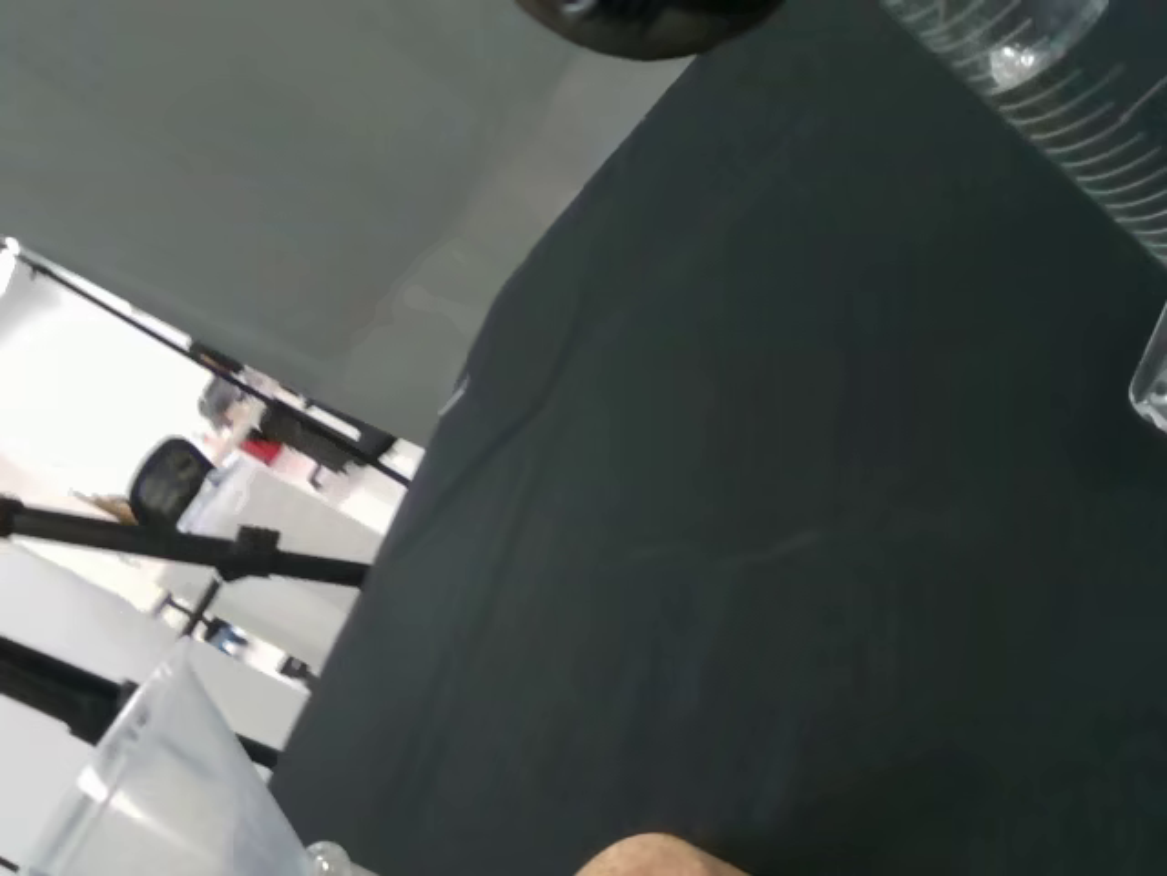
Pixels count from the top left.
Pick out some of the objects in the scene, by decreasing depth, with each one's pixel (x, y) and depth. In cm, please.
- black office chair: [163, 488]; 345.7 cm
- black tripod stand: [88, 703]; 85.6 cm
- clear plastic cup: [170, 789]; 15.8 cm
- clear ribbed plastic container: [1084, 83]; 13.2 cm

